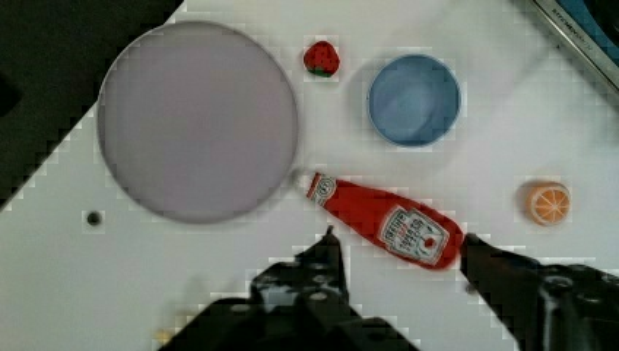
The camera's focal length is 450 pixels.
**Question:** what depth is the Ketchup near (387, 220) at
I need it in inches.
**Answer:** The Ketchup near (387, 220) sits about 20.4 inches away.

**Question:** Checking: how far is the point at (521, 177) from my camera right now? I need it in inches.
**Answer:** About 21.9 inches.

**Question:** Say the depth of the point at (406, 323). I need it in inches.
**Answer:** Depth: 21.9 inches.

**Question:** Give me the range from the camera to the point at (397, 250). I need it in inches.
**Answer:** Estimated at 20.3 inches.

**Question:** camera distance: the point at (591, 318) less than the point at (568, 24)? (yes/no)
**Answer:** yes

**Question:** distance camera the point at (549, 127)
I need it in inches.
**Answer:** It's about 22.0 inches away.

